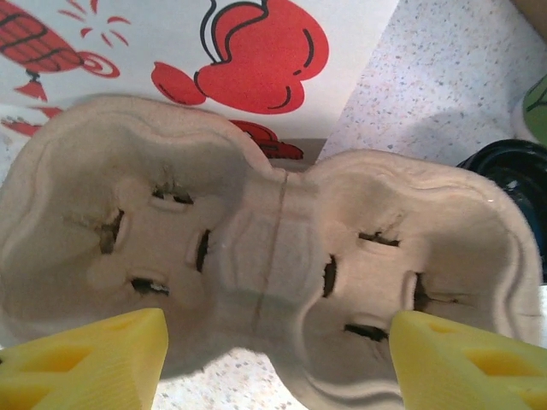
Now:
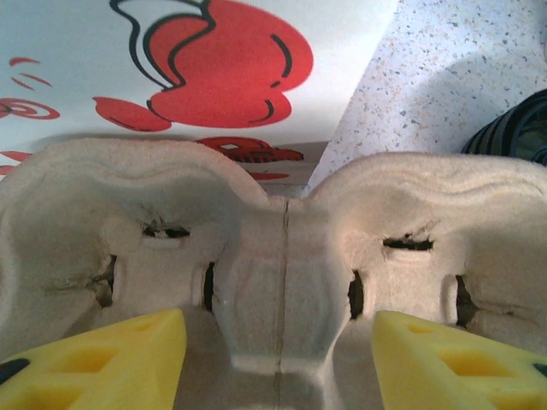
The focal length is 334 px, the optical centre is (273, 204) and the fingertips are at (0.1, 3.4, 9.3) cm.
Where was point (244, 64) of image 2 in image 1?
[278, 50]
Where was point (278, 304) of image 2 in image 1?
[267, 251]
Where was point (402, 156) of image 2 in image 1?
[382, 154]
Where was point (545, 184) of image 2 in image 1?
[488, 192]
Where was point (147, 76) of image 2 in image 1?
[205, 49]
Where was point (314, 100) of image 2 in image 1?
[323, 92]
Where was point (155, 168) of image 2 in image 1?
[184, 131]
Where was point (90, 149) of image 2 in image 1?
[134, 105]
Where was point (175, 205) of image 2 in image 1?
[190, 169]
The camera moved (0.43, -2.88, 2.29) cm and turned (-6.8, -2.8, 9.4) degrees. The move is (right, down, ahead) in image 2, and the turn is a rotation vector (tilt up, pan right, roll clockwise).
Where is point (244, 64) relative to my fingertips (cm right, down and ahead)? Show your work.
Match in image 1: (278, 50)
Lens distortion: small
With the camera's turn undone = (278, 50) rotated by (6.8, 2.8, -9.4) degrees = (265, -1)
Disparity in y = -1 - 64 = -65 px
Pixels from centre = -1 - 204 = -205 px
Depth = (focal length × move down - pixels from centre × move ahead) / disparity = (334 × (-2.88) - (-205) × 2.29) / (-65) = (-961.92 - (-469.45)) / (-65) = -492.47 / (-65) = 7.6 cm
Right of the camera = (x - centre x) × depth / focal length = (244 - 273) × 7.6 / 334 = -0.7 cm
Down from the camera = (y - centre y) × depth / focal length = (64 - 204) × 7.6 / 334 = -3.2 cm
From the fingertips = (right, down, depth) - fingertips = (-0.7, -3.2, 7.6) - (0.1, 3.4, 9.3) = (-0.8, -6.6, -1.7) cm
If I closed now, would that point be between the fingertips? no
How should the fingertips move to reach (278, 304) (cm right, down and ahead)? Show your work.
Match in image 1: (267, 251)
Lens distortion: small
With the camera's turn undone = (267, 251) rotated by (6.8, 2.8, -9.4) degrees = (288, 210)
Disparity in y = 210 - 304 = -94 px
Pixels from centre = 210 - 204 = 6 px
Depth = (focal length × move down - pixels from centre × move ahead) / disparity = (334 × (-2.88) - 6 × 2.29) / (-94) = (-961.92 - 13.74) / (-94) = -975.66 / (-94) = 10.4 cm
Right of the camera = (x - centre x) × depth / focal length = (278 - 273) × 10.4 / 334 = 0.2 cm
Down from the camera = (y - centre y) × depth / focal length = (304 - 204) × 10.4 / 334 = 3.1 cm
From the fingertips = (right, down, depth) - fingertips = (0.2, 3.1, 10.4) - (0.1, 3.4, 9.3) = (0.1, -0.3, 1.1) cm
If I closed now, would that point be between the fingertips? maybe
